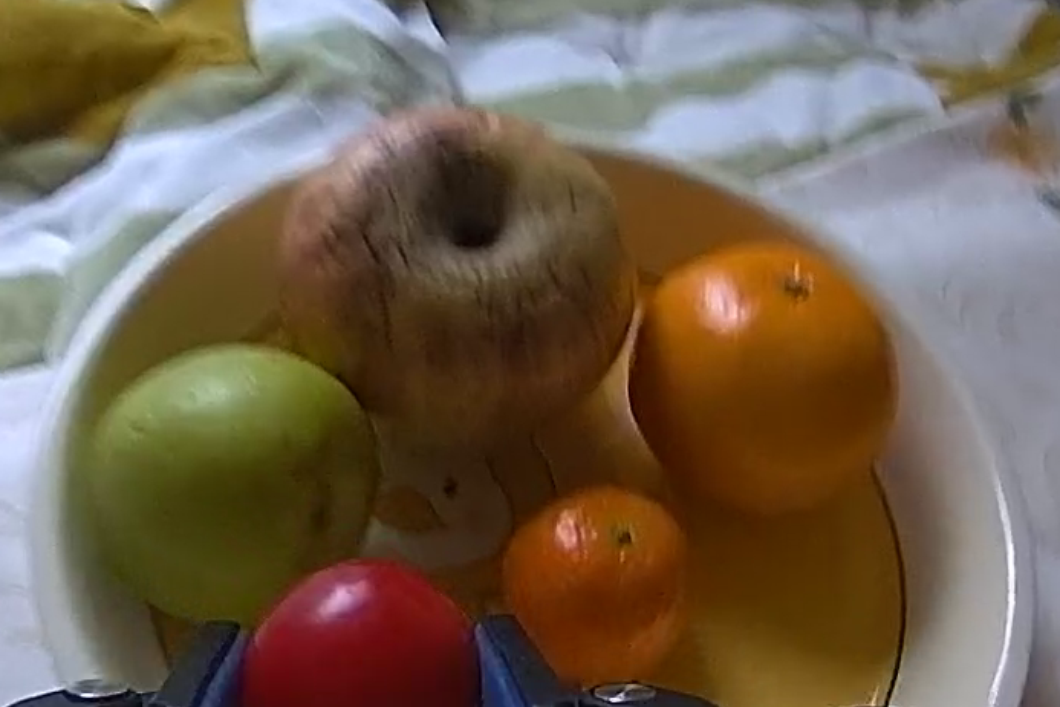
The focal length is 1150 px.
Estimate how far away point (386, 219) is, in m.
0.209
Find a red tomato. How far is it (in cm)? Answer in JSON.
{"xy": [358, 671], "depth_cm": 12.6}
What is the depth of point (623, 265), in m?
0.218
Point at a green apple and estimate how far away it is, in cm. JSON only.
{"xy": [230, 470], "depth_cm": 19.1}
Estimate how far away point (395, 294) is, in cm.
20.5
